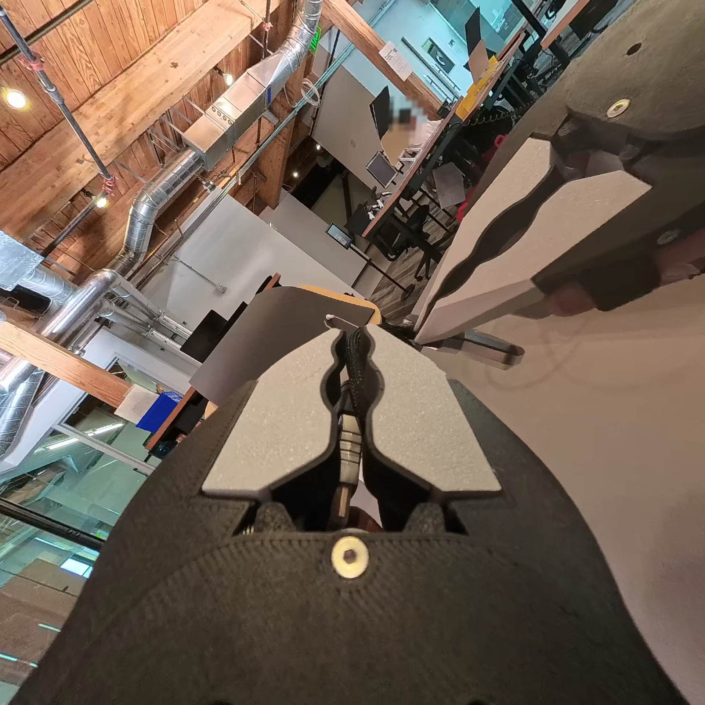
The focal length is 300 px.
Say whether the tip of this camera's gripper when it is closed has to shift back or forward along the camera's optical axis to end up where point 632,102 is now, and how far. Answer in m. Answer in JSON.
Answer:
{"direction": "back", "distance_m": 0.044}

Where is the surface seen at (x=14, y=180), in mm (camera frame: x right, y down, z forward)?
(-2690, -1370, 2356)

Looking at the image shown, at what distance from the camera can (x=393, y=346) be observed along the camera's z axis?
4.30 inches

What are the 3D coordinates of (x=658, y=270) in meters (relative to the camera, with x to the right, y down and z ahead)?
(0.111, -0.030, 0.108)

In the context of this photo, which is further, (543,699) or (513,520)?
(513,520)

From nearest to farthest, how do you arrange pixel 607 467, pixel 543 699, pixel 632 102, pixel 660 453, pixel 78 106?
pixel 543 699, pixel 632 102, pixel 660 453, pixel 607 467, pixel 78 106

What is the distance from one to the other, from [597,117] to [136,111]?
3935 millimetres

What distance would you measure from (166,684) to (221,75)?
5.286 meters

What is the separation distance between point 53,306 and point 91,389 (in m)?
0.988

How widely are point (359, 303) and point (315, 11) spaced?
468.4 centimetres

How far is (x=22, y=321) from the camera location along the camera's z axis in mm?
2653

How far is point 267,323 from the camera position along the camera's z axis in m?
0.627

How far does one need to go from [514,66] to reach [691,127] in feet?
13.812

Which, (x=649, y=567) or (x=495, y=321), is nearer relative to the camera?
(x=649, y=567)

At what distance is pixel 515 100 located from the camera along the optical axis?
3.285 metres

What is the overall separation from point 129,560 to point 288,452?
0.033 metres

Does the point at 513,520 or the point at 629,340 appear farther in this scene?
the point at 629,340

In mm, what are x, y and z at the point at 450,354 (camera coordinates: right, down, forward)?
(189, 5, 572)

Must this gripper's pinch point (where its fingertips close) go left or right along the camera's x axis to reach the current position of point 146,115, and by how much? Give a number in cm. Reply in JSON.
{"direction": "left", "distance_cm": 190.4}

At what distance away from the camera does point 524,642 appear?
40 millimetres

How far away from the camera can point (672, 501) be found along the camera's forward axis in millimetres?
208

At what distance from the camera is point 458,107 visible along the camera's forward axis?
8.837ft

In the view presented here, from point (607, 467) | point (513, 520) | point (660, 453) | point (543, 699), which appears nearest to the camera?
point (543, 699)

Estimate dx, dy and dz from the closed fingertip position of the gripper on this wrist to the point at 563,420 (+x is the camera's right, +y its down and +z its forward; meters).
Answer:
(0.219, 0.081, 0.164)

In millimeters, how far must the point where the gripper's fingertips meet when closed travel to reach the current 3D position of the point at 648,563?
259

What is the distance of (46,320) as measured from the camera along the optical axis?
254.6cm

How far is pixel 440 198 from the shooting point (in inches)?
136.57
